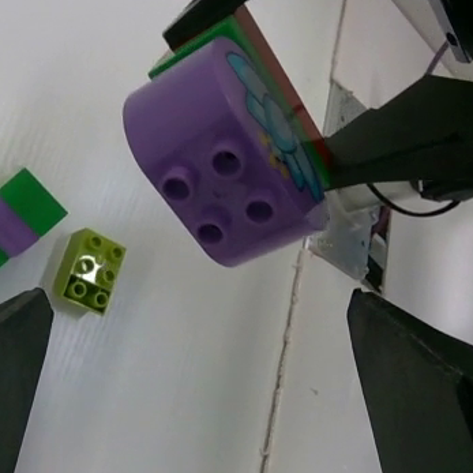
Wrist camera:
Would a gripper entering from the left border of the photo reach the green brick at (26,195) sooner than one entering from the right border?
yes

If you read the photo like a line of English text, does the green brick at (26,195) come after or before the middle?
before

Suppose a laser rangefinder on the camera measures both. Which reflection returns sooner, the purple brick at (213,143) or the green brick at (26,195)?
the purple brick

